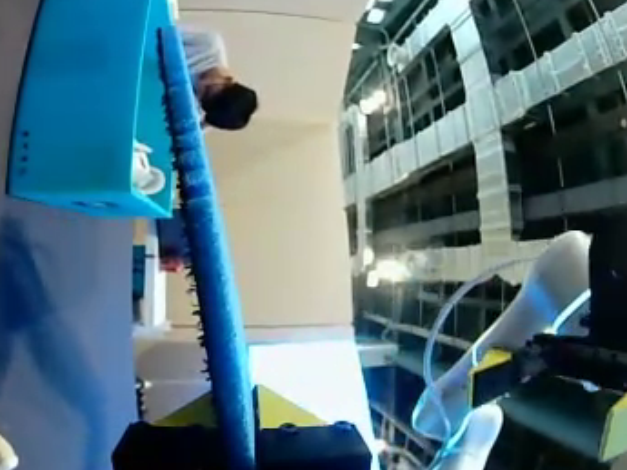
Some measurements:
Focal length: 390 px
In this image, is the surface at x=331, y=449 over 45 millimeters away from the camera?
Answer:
yes
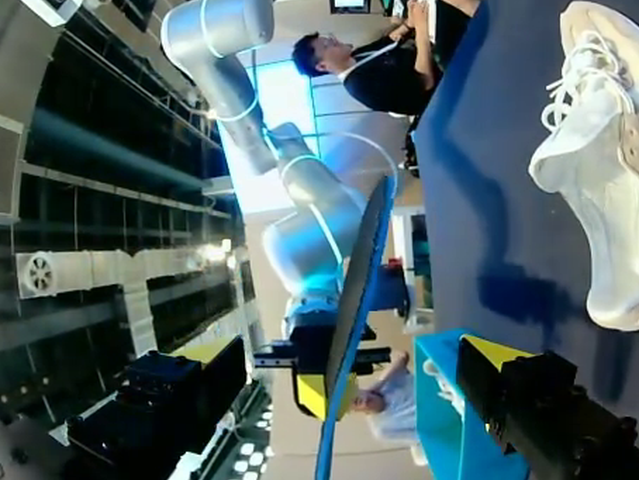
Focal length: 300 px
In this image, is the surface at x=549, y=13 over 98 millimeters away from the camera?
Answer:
yes
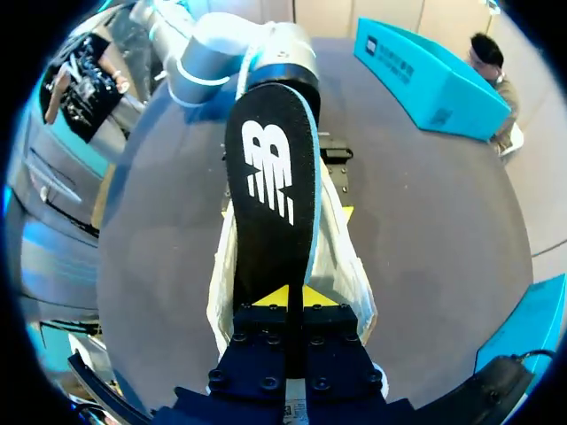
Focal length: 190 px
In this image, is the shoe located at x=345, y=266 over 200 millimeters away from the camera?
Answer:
no
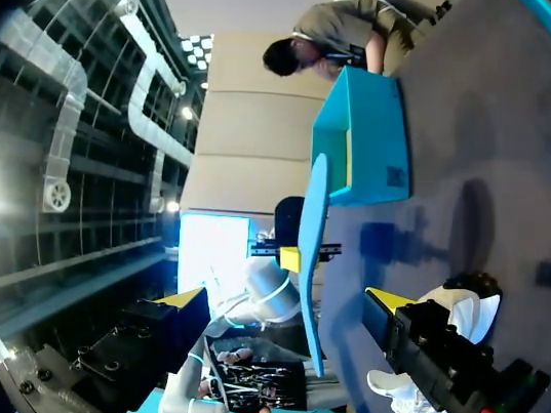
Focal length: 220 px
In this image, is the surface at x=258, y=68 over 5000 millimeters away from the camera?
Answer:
no
